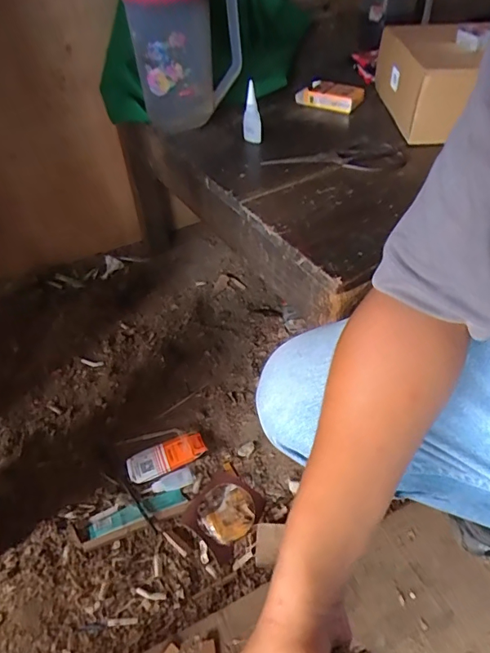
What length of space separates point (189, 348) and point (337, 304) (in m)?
0.453

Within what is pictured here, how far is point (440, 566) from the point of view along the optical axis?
59.7cm

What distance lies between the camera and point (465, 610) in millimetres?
561

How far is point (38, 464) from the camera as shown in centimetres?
73.3

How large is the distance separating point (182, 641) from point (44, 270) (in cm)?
77.1

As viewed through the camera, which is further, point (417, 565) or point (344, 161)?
point (344, 161)

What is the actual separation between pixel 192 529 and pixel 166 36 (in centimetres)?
75.0

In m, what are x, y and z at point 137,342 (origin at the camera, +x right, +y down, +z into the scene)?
(-0.216, 0.032, 0.935)

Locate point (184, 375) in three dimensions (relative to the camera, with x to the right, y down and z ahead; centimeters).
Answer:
(-11.3, 9.2, 86.7)

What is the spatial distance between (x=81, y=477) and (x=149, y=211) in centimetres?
60.3

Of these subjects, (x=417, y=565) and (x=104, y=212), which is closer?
(x=417, y=565)

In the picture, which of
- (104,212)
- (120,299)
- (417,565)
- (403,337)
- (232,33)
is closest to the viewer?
(403,337)

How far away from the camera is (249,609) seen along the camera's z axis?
0.564 metres

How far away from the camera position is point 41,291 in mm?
1003

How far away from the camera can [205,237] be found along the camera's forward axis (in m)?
1.204

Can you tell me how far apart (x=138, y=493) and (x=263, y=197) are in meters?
0.479

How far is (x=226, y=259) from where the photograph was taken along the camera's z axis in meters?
1.111

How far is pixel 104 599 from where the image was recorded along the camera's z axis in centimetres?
61.1

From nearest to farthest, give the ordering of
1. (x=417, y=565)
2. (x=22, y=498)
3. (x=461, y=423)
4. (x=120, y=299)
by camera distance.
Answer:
(x=461, y=423)
(x=417, y=565)
(x=22, y=498)
(x=120, y=299)

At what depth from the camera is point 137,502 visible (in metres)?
0.704

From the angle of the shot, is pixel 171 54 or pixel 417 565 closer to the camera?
pixel 417 565

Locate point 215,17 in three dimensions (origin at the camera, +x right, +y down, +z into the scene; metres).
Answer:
(-0.052, -0.544, 0.820)

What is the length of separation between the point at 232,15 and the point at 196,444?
71.1cm
